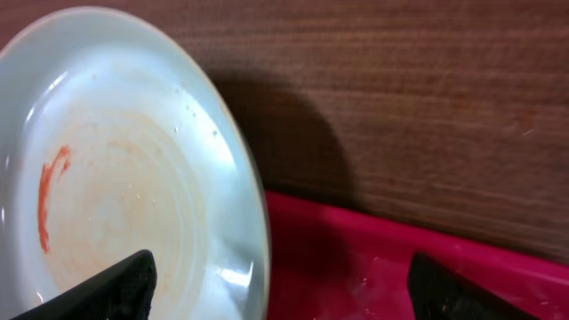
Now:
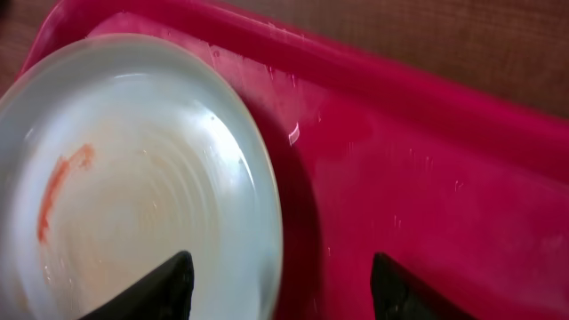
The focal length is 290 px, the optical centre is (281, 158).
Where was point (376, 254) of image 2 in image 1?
on the gripper
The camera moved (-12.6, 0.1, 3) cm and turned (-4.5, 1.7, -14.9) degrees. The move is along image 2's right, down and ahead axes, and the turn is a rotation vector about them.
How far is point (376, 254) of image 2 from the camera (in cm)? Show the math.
Match in image 1: it moves with the camera, so can't triangulate
Depth ≈ 9.5 cm
